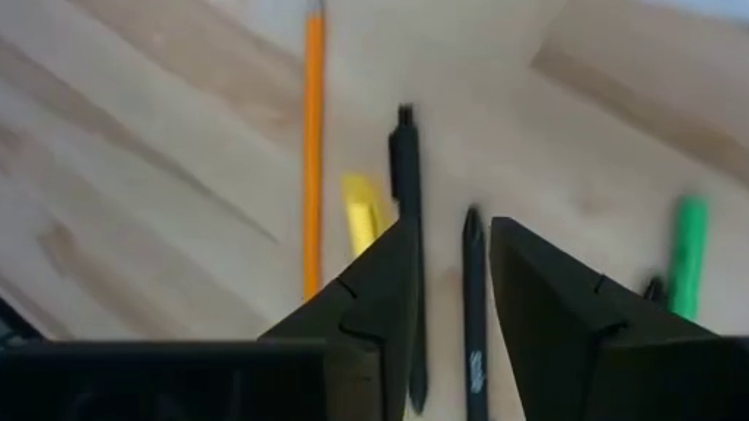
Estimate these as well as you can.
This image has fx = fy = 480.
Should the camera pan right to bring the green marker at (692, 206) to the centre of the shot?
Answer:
Yes
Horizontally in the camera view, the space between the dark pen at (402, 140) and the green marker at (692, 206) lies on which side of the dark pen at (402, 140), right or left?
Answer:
Right
